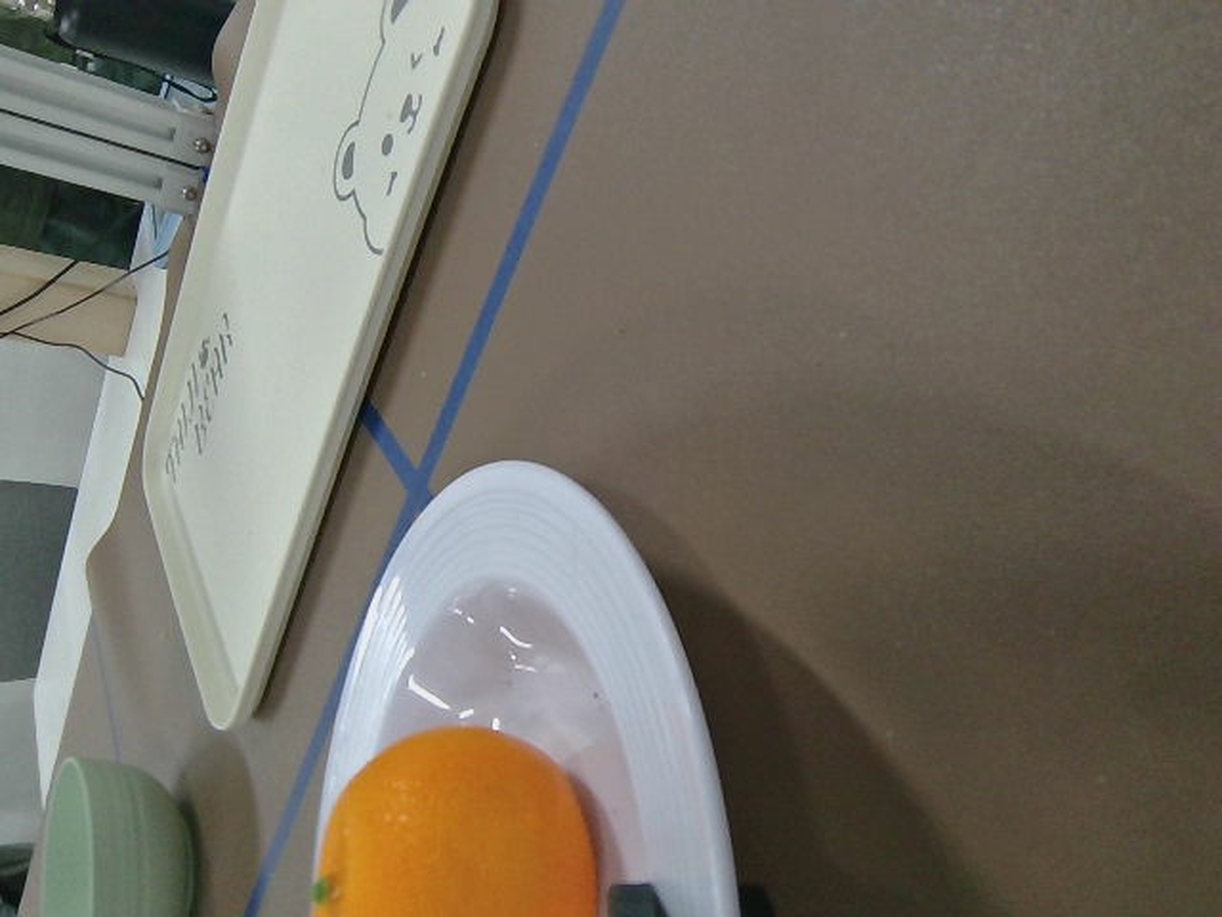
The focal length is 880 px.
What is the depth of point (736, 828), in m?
0.199
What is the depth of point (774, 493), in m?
0.200
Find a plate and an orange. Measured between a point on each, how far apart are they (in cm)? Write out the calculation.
Plate: pixel (520, 621), depth ~ 22.2 cm
Orange: pixel (461, 822), depth ~ 18.6 cm
Difference in the image plane ~ 3.7 cm
Depth difference = 22.2 - 18.6 = 3.6 cm
Distance = sqrt(difference in the image plane**2 + depth difference**2) = sqrt(3.7**2 + 3.6**2) = 5.2 cm
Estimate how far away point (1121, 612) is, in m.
0.143
